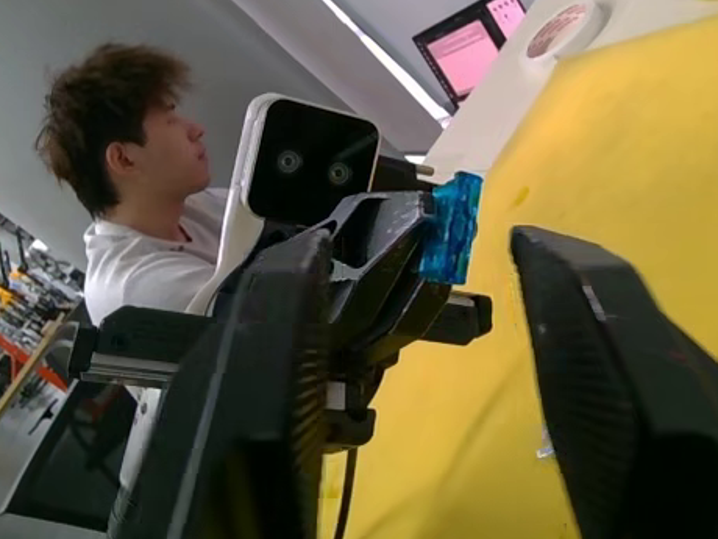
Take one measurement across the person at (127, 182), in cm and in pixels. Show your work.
True size ≈ 19.7 cm
Opposite edges: (77, 198), (207, 158)
Size in the image = √((207 - 77)² + (198 - 158)²) = 136 px
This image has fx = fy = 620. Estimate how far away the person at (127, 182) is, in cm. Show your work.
Depth = focal length · true size / size in the image = 620 · 19.7 / 136 = 89.8 cm
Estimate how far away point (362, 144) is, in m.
0.23
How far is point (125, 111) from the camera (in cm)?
87.3
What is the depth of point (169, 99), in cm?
89.2
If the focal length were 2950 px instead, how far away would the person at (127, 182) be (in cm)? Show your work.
Depth = focal length · true size / size in the image = 2950 · 19.7 / 136 = 427.3 cm
